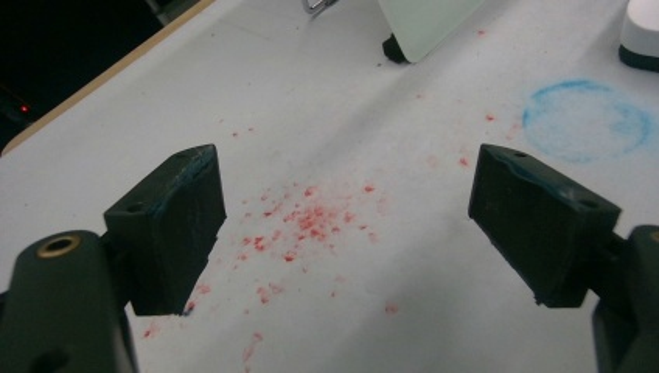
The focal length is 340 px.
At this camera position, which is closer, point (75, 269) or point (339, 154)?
point (75, 269)

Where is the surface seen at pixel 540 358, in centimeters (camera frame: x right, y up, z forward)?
(6.6, -5.3, 10.3)

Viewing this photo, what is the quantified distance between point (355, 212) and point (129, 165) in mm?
181

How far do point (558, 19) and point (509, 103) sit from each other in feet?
0.22

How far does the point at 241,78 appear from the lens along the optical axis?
0.857ft

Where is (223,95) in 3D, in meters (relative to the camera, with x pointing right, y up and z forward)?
(-0.080, 0.069, 0.257)

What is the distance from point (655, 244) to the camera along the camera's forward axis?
63 mm

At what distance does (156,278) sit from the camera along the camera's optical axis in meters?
0.07

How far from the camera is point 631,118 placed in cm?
13.8

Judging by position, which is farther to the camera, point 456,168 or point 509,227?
point 456,168

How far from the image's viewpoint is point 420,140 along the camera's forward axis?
0.551ft

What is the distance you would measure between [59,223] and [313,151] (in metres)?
0.19

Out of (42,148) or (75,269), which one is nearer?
(75,269)

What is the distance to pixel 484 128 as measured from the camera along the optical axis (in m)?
0.16

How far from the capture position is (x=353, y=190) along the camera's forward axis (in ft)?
0.54

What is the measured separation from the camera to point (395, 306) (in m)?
0.13

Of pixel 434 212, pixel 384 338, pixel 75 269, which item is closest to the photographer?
pixel 75 269

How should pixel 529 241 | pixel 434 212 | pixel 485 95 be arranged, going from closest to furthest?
pixel 529 241, pixel 434 212, pixel 485 95

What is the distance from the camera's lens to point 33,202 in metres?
0.26

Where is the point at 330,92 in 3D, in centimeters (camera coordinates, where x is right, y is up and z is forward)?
(0.1, 5.9, 21.4)

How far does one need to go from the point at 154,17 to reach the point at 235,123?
5.012 ft

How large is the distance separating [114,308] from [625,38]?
208 millimetres

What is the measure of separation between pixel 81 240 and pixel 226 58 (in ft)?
0.85
